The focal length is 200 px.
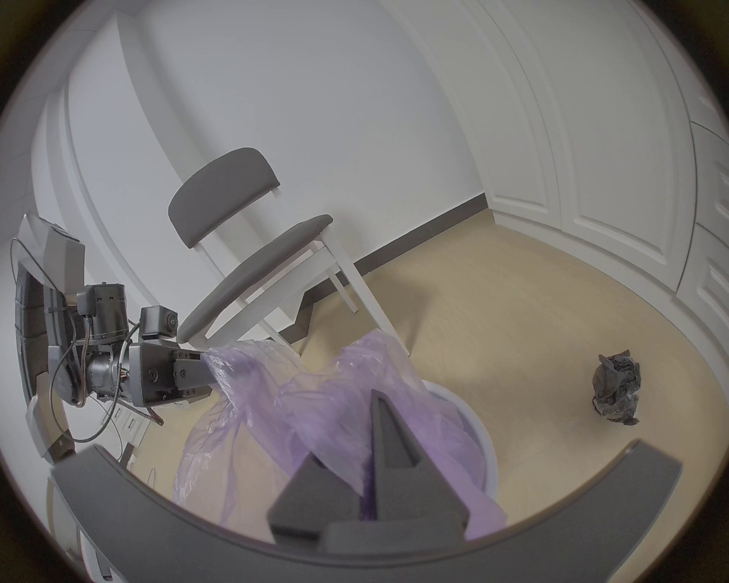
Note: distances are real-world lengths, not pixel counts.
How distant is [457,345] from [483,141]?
729 mm

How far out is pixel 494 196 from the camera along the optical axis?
68.8cm

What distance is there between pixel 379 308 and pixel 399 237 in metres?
0.669

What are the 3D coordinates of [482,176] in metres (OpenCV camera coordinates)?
(0.505, -0.494, 0.687)

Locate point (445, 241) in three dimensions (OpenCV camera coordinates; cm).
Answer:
(40.7, -25.5, 93.2)

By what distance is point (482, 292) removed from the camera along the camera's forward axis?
0.573 meters

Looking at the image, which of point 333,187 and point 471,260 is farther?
point 333,187

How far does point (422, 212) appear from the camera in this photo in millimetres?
960

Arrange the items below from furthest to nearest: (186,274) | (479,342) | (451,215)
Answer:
(451,215) > (186,274) > (479,342)

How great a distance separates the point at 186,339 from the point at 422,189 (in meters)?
1.066

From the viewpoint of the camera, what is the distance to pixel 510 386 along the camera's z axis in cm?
33.2

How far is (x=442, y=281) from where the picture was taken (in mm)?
715

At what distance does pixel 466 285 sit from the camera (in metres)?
0.633

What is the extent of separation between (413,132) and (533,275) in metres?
0.810

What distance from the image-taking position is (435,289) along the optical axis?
27.61 inches

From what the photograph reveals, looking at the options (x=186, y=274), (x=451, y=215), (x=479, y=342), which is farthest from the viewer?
(x=451, y=215)

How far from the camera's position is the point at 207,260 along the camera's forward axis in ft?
1.817

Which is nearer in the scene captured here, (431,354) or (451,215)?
(431,354)

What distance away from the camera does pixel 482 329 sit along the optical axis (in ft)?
1.561

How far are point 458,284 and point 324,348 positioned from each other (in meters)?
0.571

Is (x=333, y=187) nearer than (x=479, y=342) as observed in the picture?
No

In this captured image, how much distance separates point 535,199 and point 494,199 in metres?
0.229

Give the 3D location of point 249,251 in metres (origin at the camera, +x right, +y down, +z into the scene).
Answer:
(-0.528, -0.189, 0.813)
